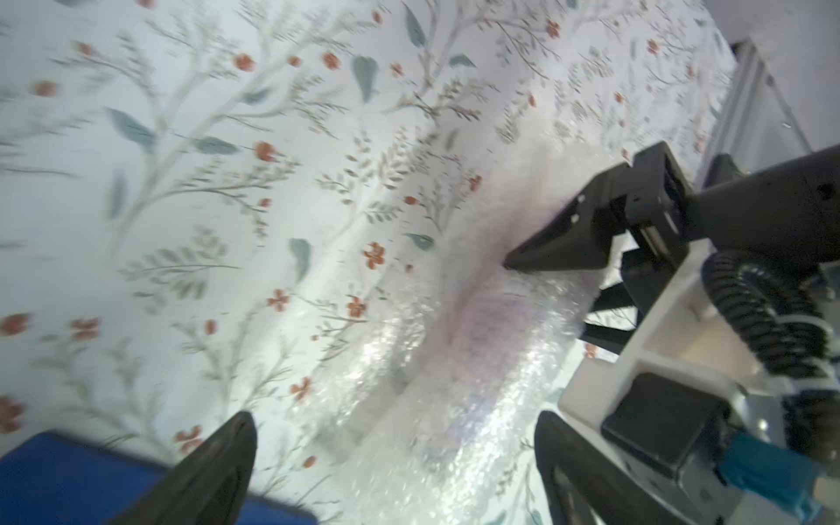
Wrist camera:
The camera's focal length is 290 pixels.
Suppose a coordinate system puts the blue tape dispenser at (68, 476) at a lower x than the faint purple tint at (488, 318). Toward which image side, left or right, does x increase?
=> right
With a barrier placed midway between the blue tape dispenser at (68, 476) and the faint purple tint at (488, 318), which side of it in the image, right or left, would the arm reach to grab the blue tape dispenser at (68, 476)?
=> left
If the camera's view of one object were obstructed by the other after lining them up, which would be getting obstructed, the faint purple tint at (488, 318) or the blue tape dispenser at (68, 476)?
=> the faint purple tint
